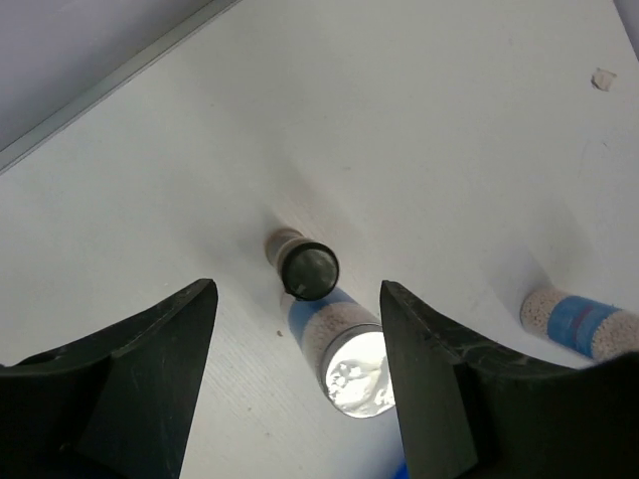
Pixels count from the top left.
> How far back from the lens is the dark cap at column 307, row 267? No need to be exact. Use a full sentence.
Seen from the camera, the dark cap at column 307, row 267 lies at a depth of 26 centimetres.
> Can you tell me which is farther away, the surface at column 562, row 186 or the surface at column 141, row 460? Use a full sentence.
Looking at the surface at column 562, row 186 and the surface at column 141, row 460, the one further back is the surface at column 562, row 186.
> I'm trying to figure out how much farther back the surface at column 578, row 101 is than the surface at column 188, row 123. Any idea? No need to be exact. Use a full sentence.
Depth-wise, the surface at column 578, row 101 exceeds the surface at column 188, row 123 by 10 centimetres.
